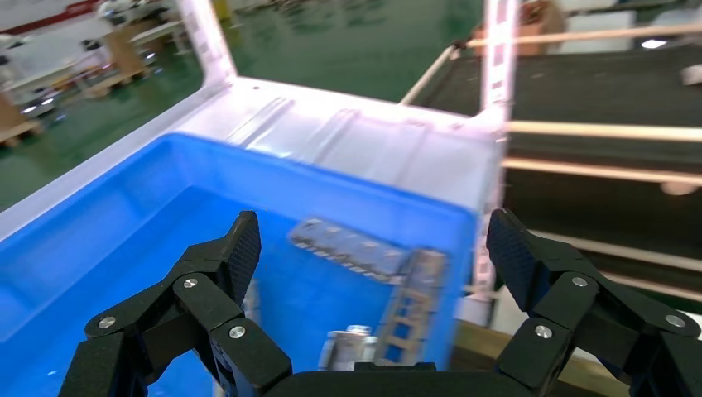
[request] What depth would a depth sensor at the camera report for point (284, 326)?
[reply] 0.310 metres.
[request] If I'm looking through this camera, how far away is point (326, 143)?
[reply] 0.527 metres.
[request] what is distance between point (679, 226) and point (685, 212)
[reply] 0.061 metres.
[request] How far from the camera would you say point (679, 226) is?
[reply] 1.093 metres.
